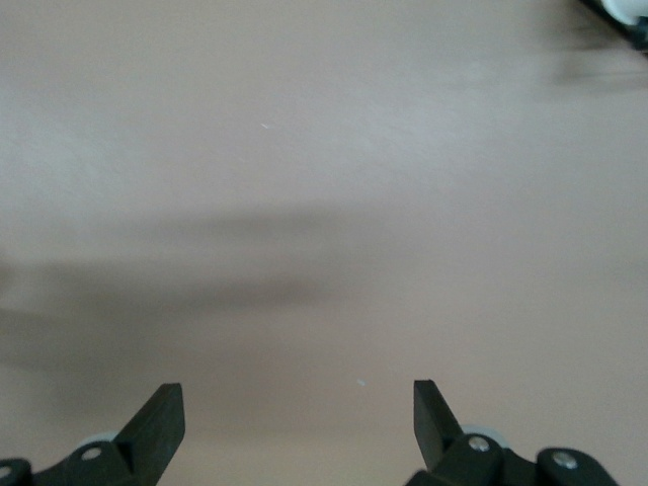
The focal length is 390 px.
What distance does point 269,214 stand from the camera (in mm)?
520

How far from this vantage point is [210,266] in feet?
1.764

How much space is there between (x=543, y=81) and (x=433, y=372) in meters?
0.403

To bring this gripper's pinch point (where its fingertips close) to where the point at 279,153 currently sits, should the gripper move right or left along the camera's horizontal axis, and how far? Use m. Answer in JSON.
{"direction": "left", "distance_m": 0.049}

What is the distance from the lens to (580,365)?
1.774 ft

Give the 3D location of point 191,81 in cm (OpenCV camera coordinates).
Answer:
(-17.0, -20.6, 49.1)

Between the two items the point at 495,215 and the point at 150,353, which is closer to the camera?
the point at 495,215

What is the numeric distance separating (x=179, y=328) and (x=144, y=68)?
0.350 m

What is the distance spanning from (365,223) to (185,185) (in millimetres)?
242

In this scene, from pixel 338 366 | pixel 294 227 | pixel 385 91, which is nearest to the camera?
pixel 385 91

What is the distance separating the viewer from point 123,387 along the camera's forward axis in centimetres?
58.1

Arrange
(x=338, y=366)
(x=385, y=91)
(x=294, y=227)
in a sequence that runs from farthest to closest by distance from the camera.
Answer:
(x=338, y=366) > (x=294, y=227) > (x=385, y=91)

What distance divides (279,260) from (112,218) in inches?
9.27

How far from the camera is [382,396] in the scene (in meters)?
0.564

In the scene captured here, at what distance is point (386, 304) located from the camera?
537mm

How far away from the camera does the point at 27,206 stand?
53.3 centimetres

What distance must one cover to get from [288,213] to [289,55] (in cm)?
19.6

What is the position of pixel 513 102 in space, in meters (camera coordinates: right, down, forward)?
(0.230, -0.174, 0.478)

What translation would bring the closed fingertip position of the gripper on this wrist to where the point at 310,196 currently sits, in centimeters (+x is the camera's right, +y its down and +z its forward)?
(-1.0, -12.2, 34.9)

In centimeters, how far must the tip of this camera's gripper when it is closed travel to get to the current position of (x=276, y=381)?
43.1

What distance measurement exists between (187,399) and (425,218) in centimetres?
43.3

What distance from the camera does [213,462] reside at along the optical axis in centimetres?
59.9

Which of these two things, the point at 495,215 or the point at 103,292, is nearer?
the point at 495,215

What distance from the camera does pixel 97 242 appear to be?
0.539 metres

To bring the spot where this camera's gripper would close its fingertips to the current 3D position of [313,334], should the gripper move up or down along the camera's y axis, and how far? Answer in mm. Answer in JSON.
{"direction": "down", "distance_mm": 67}

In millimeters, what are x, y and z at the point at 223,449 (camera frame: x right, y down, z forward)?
(-158, 312, 594)

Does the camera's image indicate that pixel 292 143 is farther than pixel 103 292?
No
